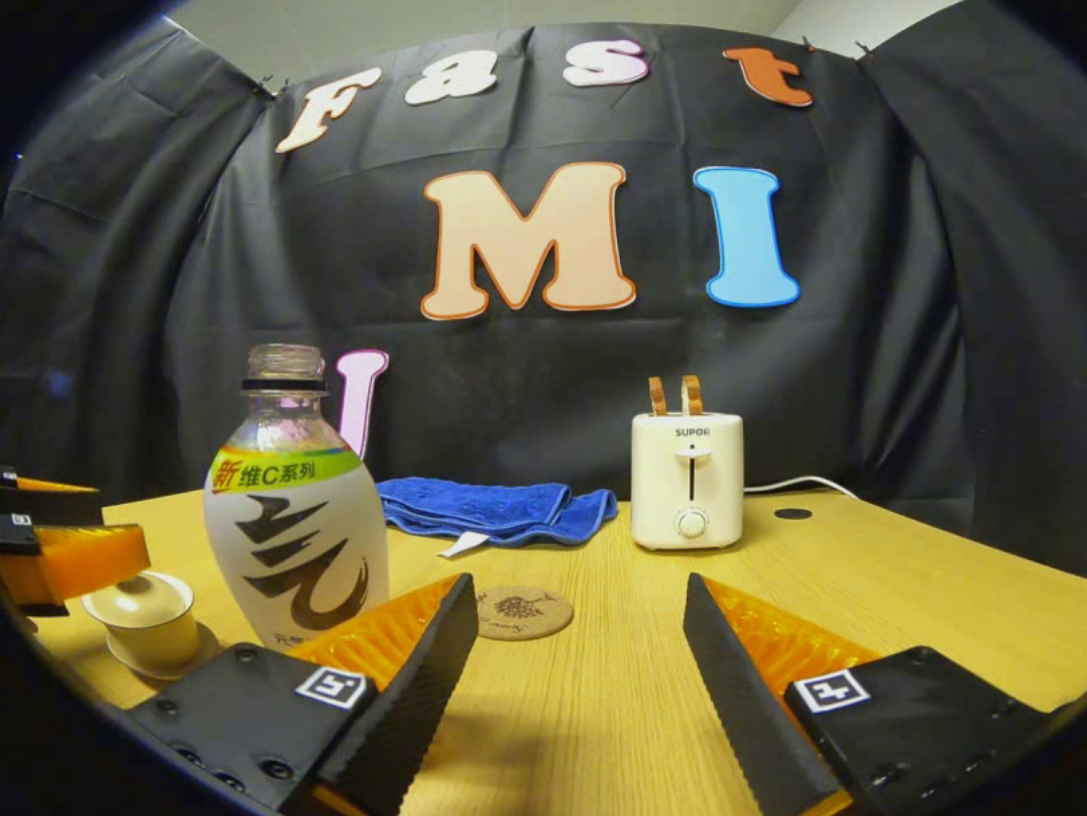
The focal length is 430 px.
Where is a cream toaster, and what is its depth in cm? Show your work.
Position in the image: (684, 479)
Edge pixels: (631, 464), (744, 464)
Apparent size = 744 - 631 = 113 px
Real size ≈ 9.8 cm
Distance = focal length · real size / apparent size = 430 · 9.8 / 113 = 37.3 cm
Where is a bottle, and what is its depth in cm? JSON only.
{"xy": [296, 523], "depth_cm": 8.9}
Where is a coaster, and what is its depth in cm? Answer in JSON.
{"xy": [526, 611], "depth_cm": 26.6}
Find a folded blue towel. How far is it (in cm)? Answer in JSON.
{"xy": [497, 507], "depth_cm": 46.7}
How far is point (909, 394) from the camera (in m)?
0.525
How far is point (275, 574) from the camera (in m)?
0.082
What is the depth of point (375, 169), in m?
0.589
